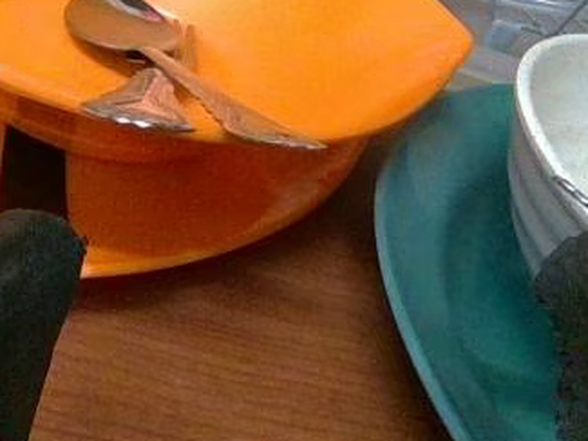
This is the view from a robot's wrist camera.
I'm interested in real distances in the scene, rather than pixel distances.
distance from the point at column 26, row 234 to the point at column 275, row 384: 10 cm
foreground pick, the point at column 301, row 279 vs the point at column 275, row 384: the point at column 275, row 384
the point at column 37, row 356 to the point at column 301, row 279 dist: 12 cm
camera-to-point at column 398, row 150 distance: 21 cm
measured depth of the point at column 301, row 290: 20 cm
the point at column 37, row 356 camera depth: 8 cm
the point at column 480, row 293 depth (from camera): 20 cm
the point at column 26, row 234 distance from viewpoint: 9 cm
